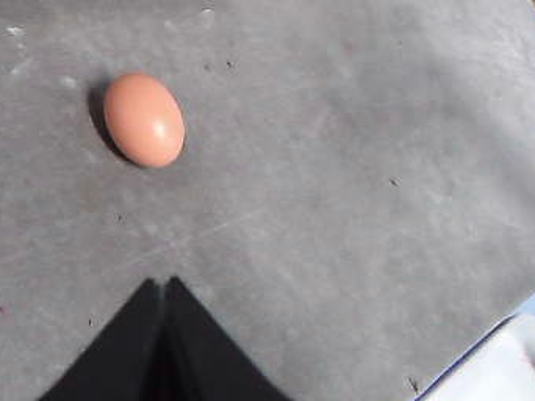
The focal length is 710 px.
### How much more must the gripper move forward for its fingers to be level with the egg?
27.5 cm.

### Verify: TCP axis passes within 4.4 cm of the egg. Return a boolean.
False

